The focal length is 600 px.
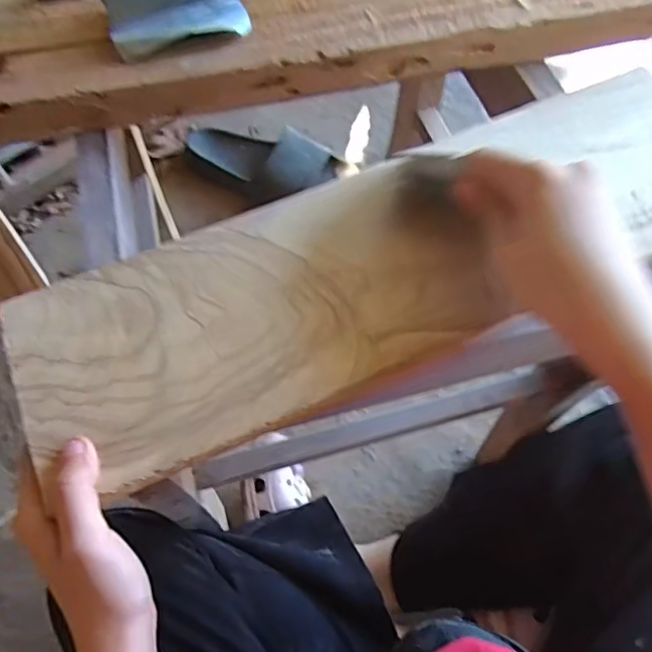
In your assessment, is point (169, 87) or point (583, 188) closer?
point (583, 188)

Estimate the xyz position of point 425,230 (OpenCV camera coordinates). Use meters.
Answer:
(0.057, -0.055, 0.354)

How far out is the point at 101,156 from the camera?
408mm

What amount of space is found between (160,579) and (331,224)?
1.020ft

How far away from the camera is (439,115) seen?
647 mm

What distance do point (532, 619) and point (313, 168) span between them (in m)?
0.644

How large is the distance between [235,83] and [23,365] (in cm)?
22.9

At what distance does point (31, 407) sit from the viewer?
30.5 centimetres

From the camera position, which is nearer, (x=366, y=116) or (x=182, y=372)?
(x=182, y=372)

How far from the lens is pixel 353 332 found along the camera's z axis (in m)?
0.335

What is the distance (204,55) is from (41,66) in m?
0.110

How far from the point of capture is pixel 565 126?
41.1 cm

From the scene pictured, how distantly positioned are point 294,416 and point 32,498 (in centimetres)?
13.7

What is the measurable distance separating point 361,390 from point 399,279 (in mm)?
69

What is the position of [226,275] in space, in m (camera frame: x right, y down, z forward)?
(-0.059, -0.029, 0.350)

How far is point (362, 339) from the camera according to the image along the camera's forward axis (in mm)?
333

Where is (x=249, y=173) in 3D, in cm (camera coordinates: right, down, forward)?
(-11.6, -22.8, 90.7)

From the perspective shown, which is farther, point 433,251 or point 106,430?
point 433,251

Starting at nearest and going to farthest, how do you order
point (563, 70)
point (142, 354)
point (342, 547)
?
1. point (142, 354)
2. point (342, 547)
3. point (563, 70)

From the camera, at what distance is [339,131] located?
1.008 m

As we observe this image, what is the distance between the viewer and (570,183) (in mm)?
303

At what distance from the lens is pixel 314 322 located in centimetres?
33.7

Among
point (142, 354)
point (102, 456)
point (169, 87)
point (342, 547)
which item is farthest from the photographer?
point (342, 547)
